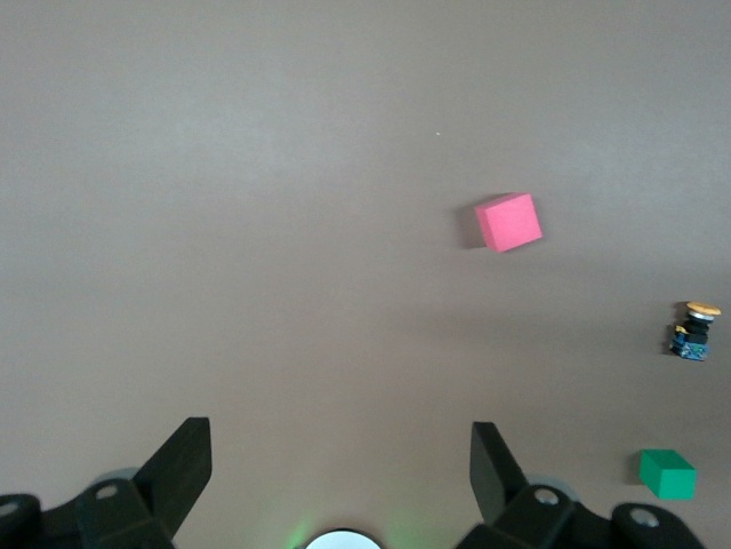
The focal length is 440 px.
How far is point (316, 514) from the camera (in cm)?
71.5
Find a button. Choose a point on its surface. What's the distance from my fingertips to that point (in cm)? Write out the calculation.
Where the fingertips would meet: pixel (341, 447), depth: about 16.4 cm
Button: pixel (692, 329), depth: about 61.4 cm
Ahead = object depth - fingertip depth = 61.4 - 16.4 = 45.0 cm
Right of the fingertips: about 46.4 cm
Down from the fingertips: about 0.8 cm
Distance = sqrt(ahead^2 + right^2 + down^2) = sqrt(45.0^2 + 46.4^2 + 0.8^2) = 64.6 cm
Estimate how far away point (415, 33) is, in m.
0.573
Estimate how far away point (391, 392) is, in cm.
67.1
